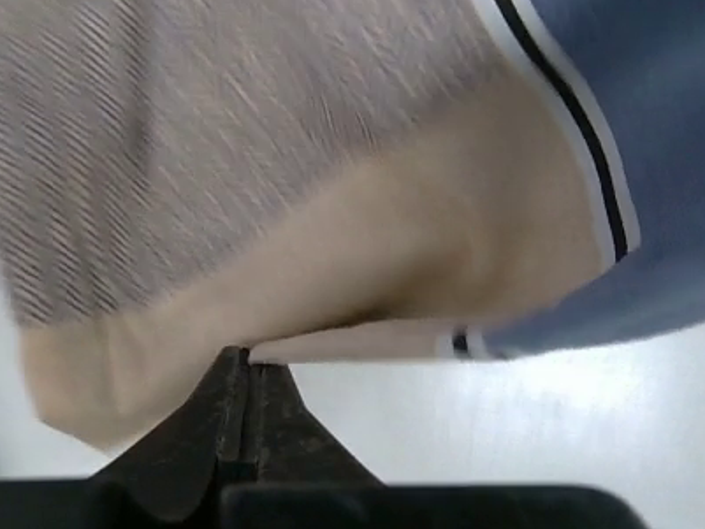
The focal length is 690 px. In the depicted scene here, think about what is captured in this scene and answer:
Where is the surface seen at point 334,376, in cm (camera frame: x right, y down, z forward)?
(-0.6, 3.5, 21.1)

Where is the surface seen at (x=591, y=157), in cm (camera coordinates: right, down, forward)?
(6.3, -2.8, 19.0)

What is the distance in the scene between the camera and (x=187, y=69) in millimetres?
186

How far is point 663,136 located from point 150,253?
0.143 metres

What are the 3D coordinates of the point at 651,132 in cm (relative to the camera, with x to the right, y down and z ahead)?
(7.7, -3.4, 18.7)

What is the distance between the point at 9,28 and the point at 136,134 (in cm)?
4.6

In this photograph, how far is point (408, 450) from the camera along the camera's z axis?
0.710ft

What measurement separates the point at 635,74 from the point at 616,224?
0.126ft

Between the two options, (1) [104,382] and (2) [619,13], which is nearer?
(2) [619,13]

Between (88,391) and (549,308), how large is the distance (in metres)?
0.139

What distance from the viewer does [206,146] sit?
0.192 meters

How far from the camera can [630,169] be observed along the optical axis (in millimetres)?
190

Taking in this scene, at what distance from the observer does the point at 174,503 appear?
2.65 inches

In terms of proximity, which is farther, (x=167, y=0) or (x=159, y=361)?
(x=159, y=361)

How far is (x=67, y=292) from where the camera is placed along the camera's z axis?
20.1 cm

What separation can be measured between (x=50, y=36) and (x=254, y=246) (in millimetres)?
81

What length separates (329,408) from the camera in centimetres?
21.3

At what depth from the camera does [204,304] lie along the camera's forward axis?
20.0cm

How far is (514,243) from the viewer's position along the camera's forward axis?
0.639ft

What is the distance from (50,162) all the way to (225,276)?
61mm

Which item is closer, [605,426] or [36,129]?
[36,129]
